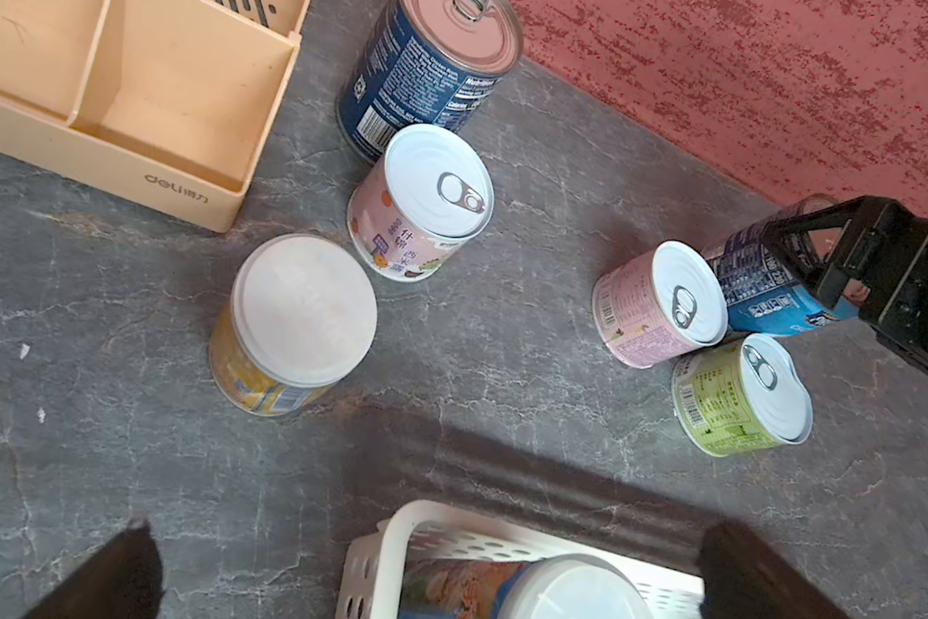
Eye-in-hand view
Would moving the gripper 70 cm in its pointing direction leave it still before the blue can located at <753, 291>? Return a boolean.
false

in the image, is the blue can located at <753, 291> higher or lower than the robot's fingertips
higher

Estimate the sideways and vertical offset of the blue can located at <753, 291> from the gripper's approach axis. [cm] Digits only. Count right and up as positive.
[+23.8, -13.3]

